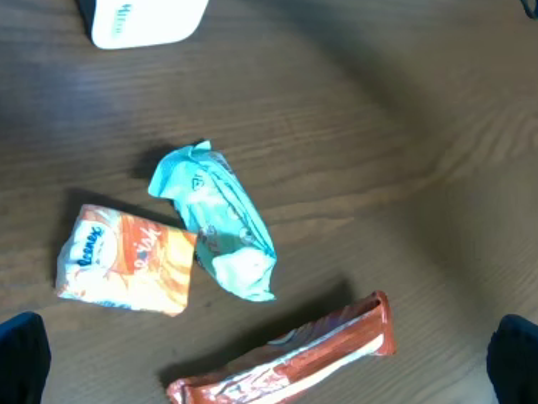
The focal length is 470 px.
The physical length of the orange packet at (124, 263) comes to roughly 0.074 m.
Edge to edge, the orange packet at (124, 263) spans 0.053 m.
